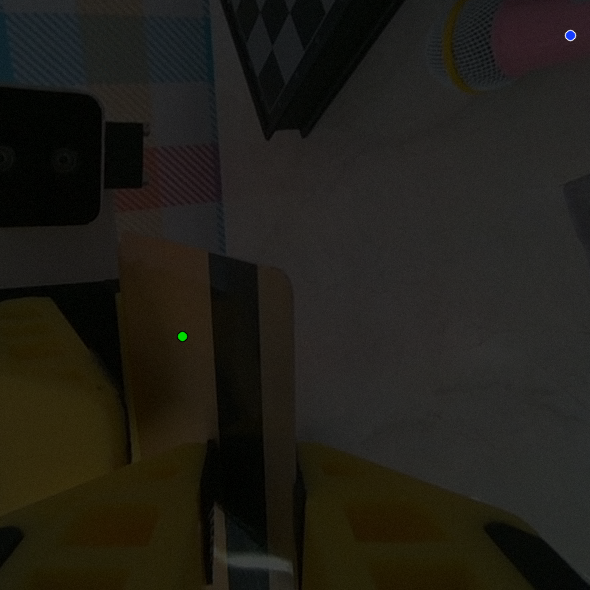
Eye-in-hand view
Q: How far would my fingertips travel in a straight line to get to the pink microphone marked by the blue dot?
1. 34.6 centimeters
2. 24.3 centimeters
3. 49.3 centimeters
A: 2
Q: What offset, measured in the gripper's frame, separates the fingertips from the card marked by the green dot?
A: left 1.3 centimeters; up 1.9 centimeters; forward 1.4 centimeters
